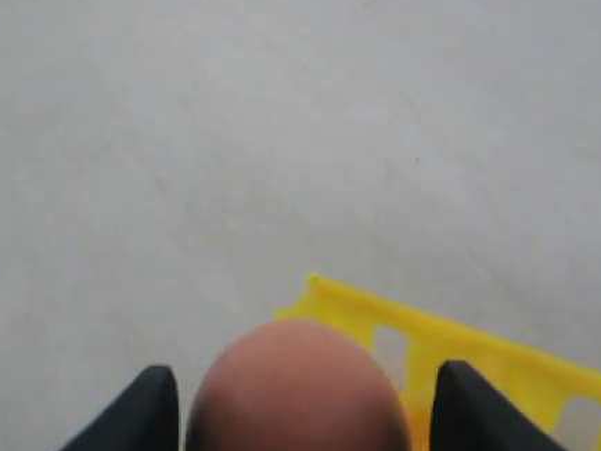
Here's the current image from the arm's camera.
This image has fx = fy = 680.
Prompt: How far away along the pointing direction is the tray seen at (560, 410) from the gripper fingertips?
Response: I'd say 51 mm.

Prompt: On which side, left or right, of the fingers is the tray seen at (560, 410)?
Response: Confirmed: right.

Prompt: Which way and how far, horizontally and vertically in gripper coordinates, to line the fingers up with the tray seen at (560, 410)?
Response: Shift 68 mm right and 37 mm down.

